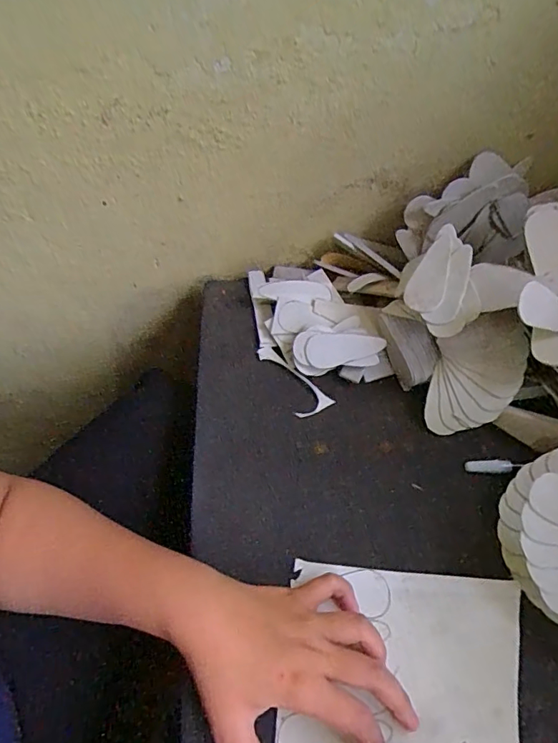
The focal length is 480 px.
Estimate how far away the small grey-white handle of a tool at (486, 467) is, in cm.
40.8
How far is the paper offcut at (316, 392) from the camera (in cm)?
44.7
